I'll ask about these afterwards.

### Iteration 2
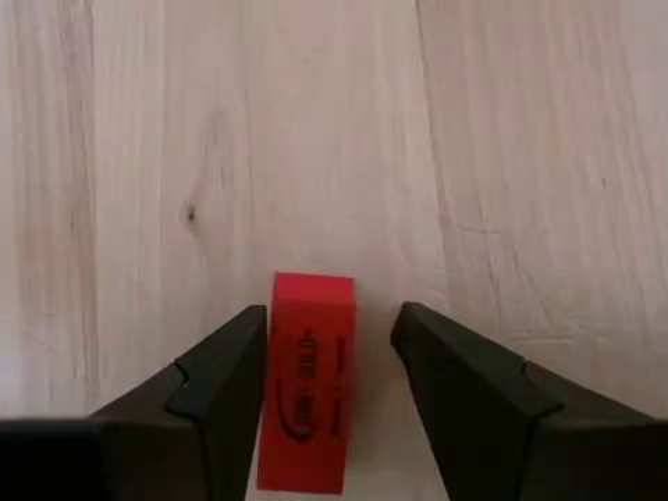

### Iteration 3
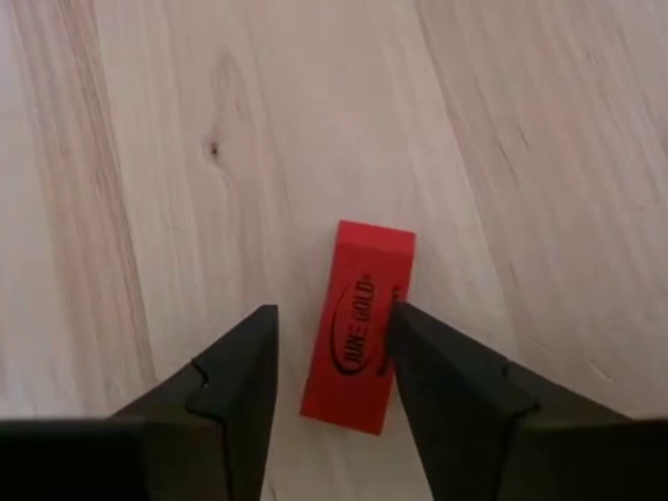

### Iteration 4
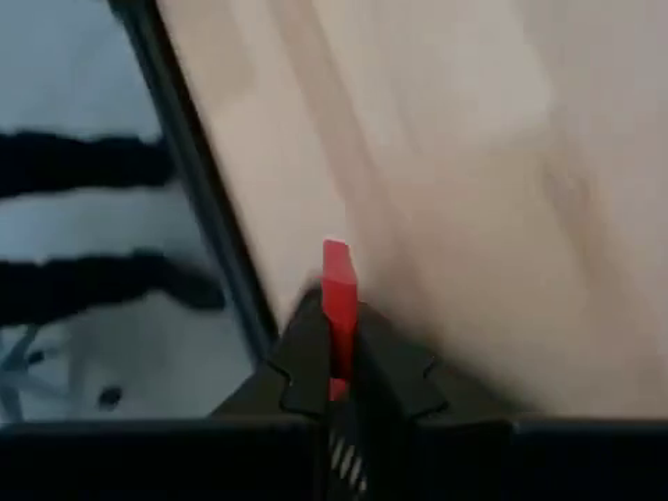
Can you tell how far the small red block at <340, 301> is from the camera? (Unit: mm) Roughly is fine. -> 98 mm
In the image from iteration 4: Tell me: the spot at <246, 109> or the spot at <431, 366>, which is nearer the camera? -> the spot at <431, 366>
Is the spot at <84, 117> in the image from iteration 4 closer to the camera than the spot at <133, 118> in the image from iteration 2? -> no
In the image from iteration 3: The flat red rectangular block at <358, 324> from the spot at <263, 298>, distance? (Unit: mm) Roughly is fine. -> 25 mm
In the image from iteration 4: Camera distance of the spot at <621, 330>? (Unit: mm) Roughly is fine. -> 230 mm
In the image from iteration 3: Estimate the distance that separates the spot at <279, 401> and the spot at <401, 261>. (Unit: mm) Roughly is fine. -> 45 mm
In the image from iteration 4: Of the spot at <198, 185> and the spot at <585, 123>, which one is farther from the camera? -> the spot at <198, 185>
